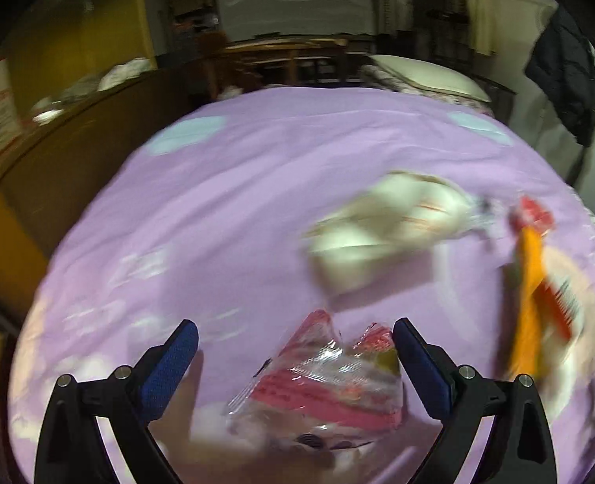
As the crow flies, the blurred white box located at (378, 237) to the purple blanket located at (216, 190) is 16.5 cm.
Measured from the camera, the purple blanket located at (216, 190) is 22.6 cm away.
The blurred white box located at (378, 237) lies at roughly 12.7 cm from the camera.
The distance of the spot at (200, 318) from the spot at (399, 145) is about 28.9 cm.
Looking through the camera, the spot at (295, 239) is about 17.9 cm away.
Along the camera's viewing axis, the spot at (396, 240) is 11.9 cm out.
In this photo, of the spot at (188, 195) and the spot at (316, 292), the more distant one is the spot at (188, 195).
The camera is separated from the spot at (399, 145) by 27.3 cm.
